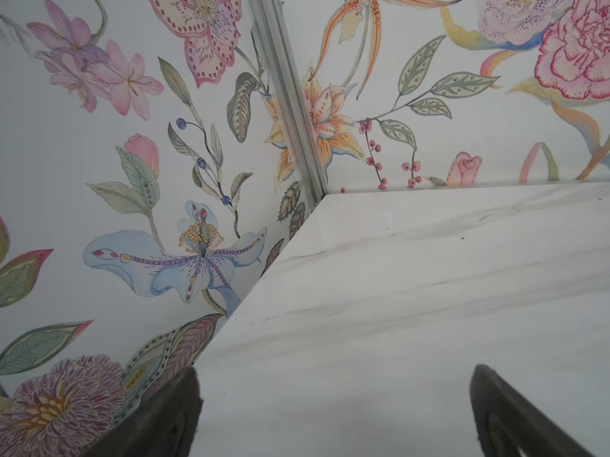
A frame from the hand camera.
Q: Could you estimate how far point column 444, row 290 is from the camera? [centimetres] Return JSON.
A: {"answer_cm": 26.5}
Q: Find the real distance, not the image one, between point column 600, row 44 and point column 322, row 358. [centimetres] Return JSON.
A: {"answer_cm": 47.7}
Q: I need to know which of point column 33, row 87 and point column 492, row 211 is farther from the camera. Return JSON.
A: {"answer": "point column 492, row 211"}
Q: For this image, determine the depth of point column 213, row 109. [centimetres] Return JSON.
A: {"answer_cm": 38.7}
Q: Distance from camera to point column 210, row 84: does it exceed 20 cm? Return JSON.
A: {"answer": true}
